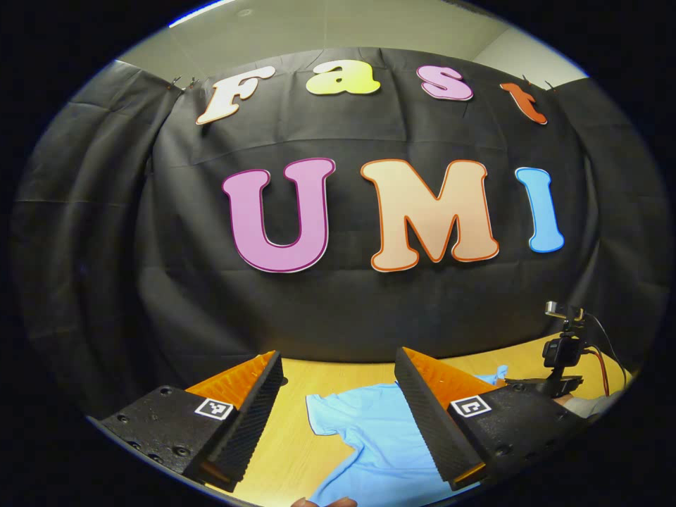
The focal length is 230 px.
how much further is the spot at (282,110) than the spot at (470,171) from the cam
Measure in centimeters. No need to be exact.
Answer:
~7 cm
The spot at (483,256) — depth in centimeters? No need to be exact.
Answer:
~46 cm
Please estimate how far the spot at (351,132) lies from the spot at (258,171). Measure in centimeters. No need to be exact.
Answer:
~27 cm
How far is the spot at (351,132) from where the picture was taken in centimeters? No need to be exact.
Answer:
~51 cm
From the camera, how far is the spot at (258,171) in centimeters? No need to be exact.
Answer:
~52 cm
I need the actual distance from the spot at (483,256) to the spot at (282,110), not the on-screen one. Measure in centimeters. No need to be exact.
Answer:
~72 cm
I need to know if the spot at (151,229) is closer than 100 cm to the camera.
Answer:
Yep
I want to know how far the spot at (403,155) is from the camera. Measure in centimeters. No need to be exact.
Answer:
~49 cm
